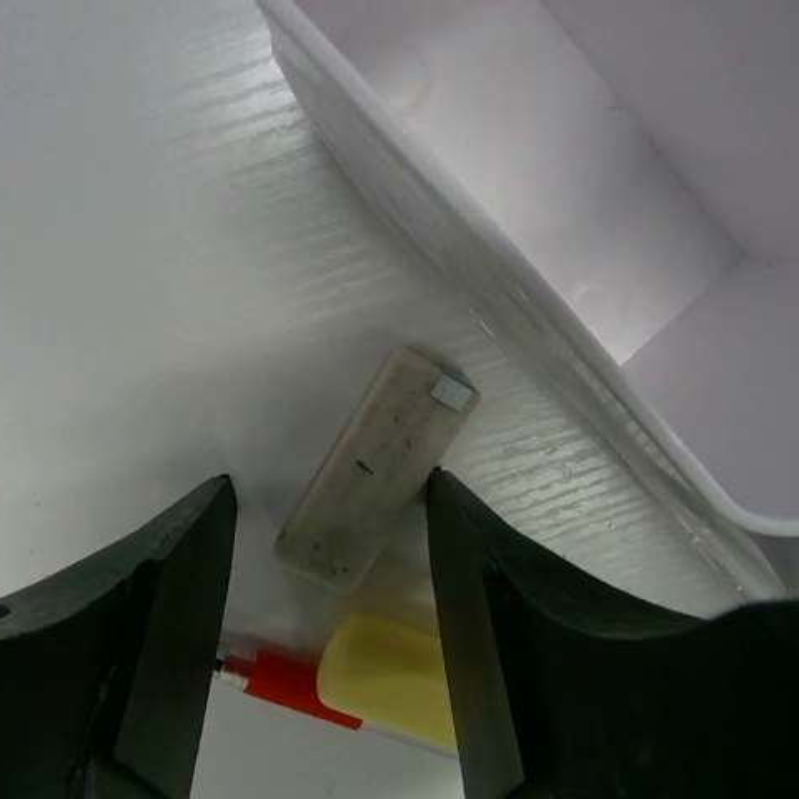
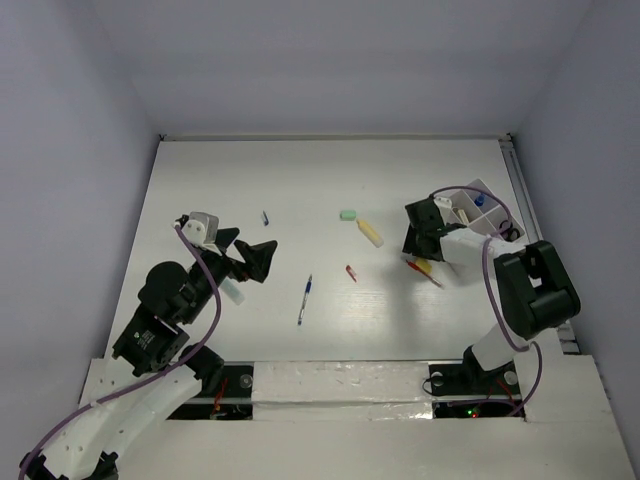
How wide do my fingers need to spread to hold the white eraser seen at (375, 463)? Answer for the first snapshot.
2.1cm
